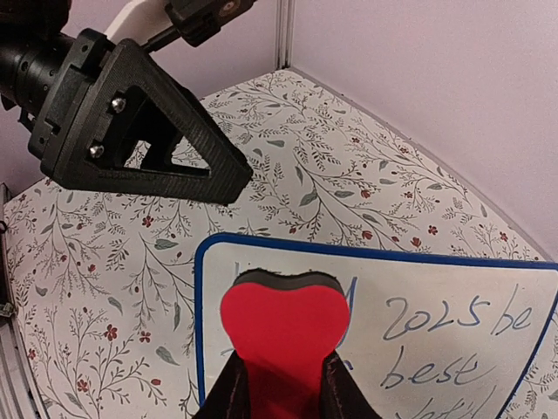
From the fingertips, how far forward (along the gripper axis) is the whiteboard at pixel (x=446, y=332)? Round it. Approx. 6 cm.
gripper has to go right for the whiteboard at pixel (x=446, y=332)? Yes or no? yes
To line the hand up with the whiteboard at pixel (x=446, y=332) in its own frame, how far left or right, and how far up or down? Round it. You'd move 12 cm right and 7 cm down.
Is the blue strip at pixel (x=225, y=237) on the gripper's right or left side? Easy: left.
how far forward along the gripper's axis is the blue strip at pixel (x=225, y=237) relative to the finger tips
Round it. Something like 9 cm.
